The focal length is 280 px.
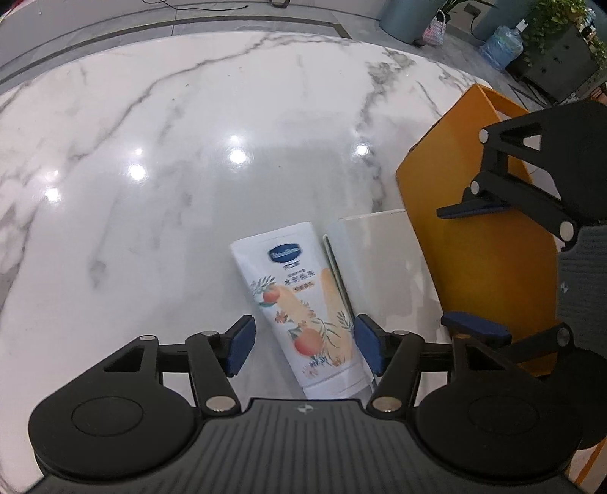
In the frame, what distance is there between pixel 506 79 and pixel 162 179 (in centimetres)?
265.6

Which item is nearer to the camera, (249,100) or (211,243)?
(211,243)

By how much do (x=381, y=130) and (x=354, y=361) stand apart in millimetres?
213

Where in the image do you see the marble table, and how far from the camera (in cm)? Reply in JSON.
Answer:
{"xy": [151, 151], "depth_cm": 18.5}

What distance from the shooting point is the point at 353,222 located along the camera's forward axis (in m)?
0.172

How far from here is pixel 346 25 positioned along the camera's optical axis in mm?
1072

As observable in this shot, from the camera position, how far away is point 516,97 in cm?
149.4

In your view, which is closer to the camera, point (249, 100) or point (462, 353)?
point (462, 353)

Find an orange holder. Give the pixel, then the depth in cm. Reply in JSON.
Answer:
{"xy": [482, 243], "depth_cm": 14.9}

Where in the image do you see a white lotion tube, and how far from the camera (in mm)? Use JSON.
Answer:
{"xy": [299, 300], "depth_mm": 161}

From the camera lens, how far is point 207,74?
22.3 cm

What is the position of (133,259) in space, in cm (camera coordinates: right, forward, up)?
(-11.1, 15.9, -0.4)

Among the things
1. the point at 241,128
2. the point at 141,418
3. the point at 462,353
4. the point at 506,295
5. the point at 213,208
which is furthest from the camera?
the point at 241,128

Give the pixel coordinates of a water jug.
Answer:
[500, 45]

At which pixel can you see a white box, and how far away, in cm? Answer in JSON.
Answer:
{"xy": [383, 266], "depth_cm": 16.9}

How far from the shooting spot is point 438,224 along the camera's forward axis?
18.8cm

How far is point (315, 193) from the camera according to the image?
0.683 ft

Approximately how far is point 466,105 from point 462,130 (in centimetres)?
1.8

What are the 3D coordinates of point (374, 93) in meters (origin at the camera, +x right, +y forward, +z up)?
(0.077, 0.271, 0.176)

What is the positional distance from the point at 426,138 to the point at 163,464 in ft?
0.752

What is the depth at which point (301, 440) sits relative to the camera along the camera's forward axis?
47mm

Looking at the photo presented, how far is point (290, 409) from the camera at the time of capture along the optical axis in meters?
0.056
